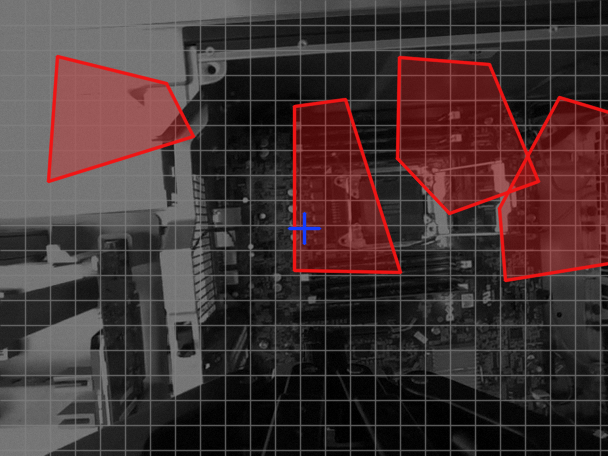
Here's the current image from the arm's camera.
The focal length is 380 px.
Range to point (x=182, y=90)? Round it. 20 cm
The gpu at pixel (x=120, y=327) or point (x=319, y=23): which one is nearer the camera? point (x=319, y=23)
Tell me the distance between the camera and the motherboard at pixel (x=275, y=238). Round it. 35 cm
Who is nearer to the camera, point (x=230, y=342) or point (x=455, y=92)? point (x=230, y=342)
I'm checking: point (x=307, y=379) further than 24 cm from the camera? no
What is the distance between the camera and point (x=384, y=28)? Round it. 20 cm
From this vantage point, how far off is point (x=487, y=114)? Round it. 35 cm
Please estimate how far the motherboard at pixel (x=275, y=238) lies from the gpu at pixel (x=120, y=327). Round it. 15 cm
